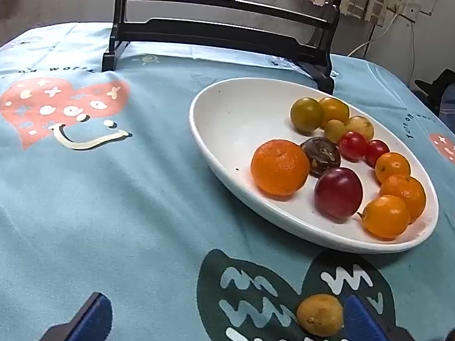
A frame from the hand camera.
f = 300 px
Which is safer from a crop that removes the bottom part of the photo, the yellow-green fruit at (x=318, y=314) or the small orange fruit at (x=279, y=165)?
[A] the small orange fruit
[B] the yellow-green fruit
A
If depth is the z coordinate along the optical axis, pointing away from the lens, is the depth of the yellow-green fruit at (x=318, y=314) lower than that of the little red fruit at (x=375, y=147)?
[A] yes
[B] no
A
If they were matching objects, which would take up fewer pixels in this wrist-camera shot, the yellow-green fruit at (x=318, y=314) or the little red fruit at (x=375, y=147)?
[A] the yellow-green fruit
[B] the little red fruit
B
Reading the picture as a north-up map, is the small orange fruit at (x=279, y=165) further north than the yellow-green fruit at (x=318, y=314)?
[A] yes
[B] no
A
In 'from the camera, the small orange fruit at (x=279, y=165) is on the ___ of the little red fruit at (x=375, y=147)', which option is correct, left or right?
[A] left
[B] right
A
